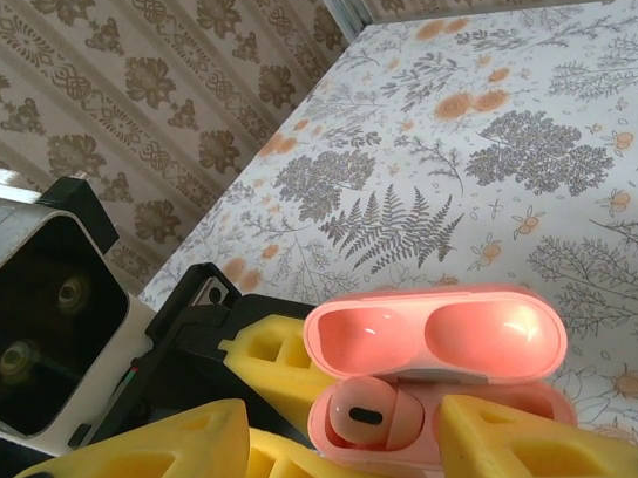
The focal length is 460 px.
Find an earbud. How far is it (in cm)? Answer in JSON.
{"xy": [373, 415], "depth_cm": 10.1}
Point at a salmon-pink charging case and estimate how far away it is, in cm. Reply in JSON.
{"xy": [482, 341], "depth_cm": 10.2}
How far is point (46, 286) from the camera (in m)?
0.102
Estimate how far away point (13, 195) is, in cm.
12.1
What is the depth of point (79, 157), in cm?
59.2
